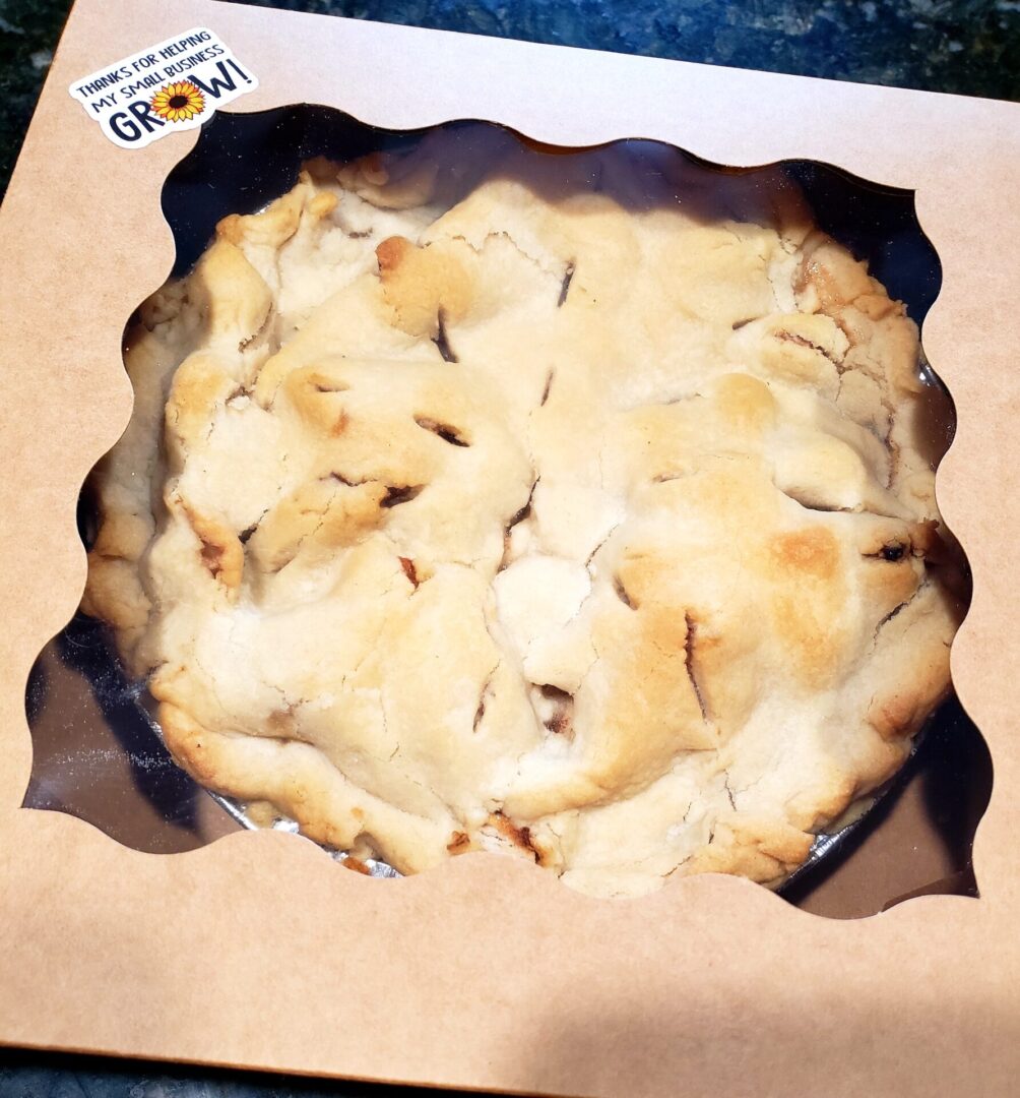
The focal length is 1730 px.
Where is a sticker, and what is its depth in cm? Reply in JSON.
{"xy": [163, 87], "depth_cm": 46.5}
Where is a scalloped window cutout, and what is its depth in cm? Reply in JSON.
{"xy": [439, 310], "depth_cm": 47.3}
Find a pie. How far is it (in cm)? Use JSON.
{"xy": [531, 517], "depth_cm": 45.8}
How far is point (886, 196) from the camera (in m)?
0.463
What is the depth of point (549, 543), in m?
0.454
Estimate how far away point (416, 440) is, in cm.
44.8
